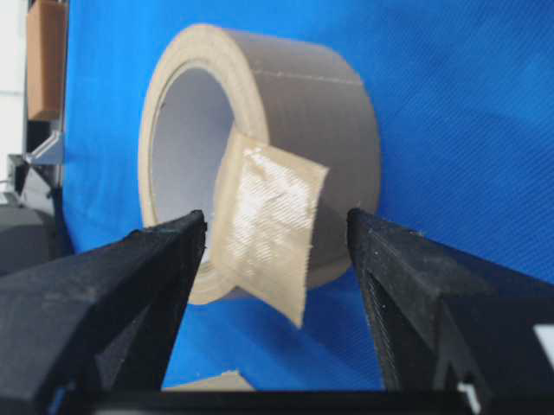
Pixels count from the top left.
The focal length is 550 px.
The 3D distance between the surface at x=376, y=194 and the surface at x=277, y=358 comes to 4 inches.
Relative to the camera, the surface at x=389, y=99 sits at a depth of 7 inches.
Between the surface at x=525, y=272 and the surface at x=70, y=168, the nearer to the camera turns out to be the surface at x=525, y=272.
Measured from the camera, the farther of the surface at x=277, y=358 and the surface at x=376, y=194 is the surface at x=277, y=358.
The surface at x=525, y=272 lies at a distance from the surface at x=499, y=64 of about 2 inches.
